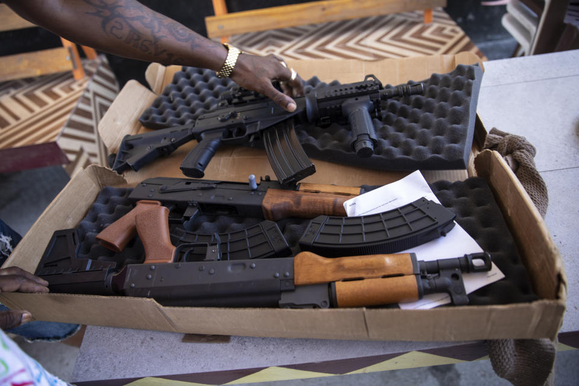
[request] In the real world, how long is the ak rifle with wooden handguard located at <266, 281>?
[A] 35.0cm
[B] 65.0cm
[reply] [B] 65.0cm
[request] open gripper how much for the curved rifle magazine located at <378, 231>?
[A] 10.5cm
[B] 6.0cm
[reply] [B] 6.0cm
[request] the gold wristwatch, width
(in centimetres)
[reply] 2.0cm.
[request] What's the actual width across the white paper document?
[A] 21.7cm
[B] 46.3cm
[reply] [A] 21.7cm
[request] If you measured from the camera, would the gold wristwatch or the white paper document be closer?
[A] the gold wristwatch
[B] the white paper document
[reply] [B] the white paper document
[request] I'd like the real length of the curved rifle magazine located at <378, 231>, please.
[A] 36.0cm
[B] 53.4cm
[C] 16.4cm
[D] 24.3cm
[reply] [D] 24.3cm
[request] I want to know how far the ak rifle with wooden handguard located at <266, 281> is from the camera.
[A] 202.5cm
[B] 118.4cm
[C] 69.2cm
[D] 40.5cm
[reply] [C] 69.2cm
